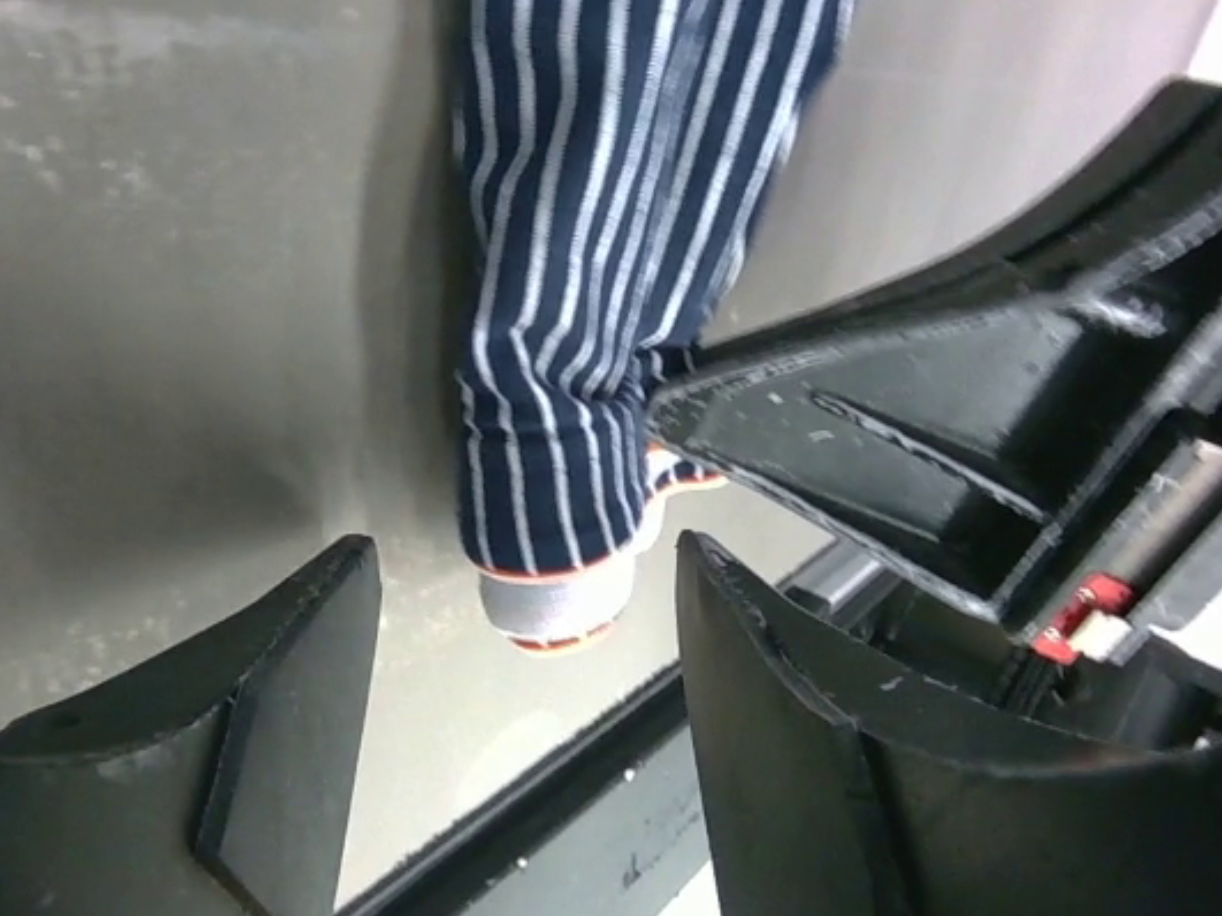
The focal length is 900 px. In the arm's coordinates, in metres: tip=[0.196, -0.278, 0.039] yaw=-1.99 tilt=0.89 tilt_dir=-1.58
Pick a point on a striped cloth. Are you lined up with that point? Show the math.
Striped cloth: pixel (657, 24)
Going straight down, the gripper lands at: (473, 526)
Gap right in the picture ≈ 0.031 m
Gap up in the picture ≈ 0.077 m
Picture right, in the arm's axes = (cos(yaw), sin(yaw)) = (cos(-1.99), sin(-1.99)) = (-0.407, -0.913)
Picture up, in the arm's axes = (-sin(yaw), cos(yaw)) = (0.913, -0.407)
Move = gap right * picture right + gap up * picture up = 0.031 * (-0.407, -0.913) + 0.077 * (0.913, -0.407) = (0.058, -0.060) m
New position = tip + move = (0.196, -0.278) + (0.058, -0.060) = (0.254, -0.338) m
Distance to move = sqrt(0.058^2 + (-0.060)^2) = 0.083 m
Lined up (within 0.02 m)? 0.083 >= 0.02, so no
